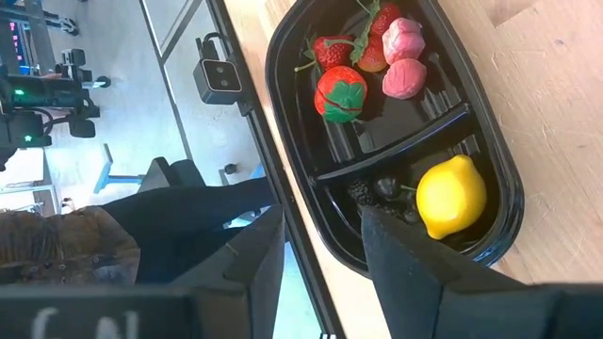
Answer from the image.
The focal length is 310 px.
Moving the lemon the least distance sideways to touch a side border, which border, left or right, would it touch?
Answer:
right
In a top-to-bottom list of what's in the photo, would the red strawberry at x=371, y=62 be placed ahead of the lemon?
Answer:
yes
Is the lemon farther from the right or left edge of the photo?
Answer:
left
